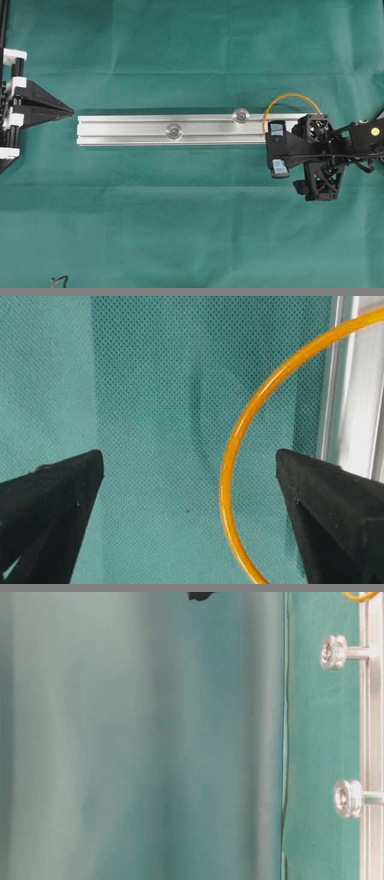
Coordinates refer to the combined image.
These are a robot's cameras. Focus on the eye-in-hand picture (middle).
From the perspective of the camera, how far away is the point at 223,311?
0.188 meters

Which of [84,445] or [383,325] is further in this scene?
[84,445]

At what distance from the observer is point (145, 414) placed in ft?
0.667

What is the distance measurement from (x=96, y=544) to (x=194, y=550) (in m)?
0.046

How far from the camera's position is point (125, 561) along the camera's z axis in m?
0.231

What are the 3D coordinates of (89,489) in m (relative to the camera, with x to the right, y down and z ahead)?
(-0.031, 0.015, 0.144)

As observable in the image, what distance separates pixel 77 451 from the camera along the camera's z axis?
21.0cm

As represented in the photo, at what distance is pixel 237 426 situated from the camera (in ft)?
0.564

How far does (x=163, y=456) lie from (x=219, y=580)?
7.0 centimetres

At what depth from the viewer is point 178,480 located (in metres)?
0.214

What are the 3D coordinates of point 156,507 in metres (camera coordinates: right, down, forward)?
(-0.016, 0.031, 0.220)

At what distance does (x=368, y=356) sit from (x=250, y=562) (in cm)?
8.9

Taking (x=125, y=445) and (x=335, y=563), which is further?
(x=125, y=445)

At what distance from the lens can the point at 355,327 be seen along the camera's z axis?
156 mm

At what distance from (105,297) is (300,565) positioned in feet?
0.480

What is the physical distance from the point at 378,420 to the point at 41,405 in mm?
134

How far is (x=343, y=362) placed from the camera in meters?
0.164

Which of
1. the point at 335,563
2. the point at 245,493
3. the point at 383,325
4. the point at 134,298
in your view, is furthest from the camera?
the point at 245,493

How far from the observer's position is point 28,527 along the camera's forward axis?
3.73 inches

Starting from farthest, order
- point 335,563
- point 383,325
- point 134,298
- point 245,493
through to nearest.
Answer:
point 245,493, point 134,298, point 383,325, point 335,563

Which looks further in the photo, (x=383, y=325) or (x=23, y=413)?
(x=23, y=413)

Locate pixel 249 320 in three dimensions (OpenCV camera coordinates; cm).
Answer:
(2.2, -4.7, 18.9)
